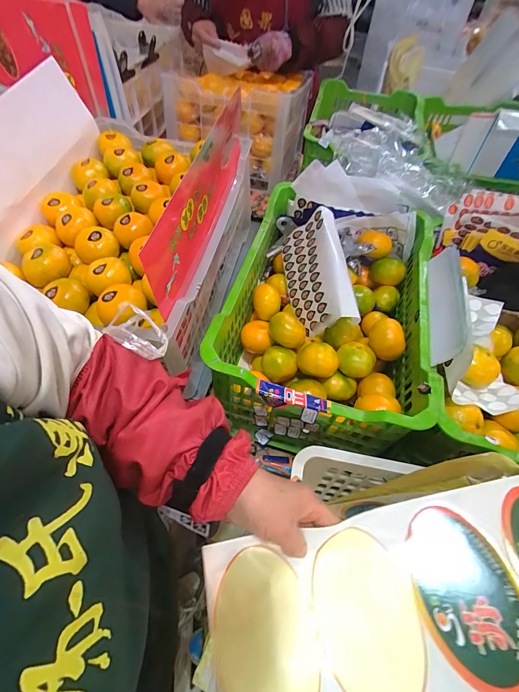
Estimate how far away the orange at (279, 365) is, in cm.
56.1
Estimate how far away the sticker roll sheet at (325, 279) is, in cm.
58.8
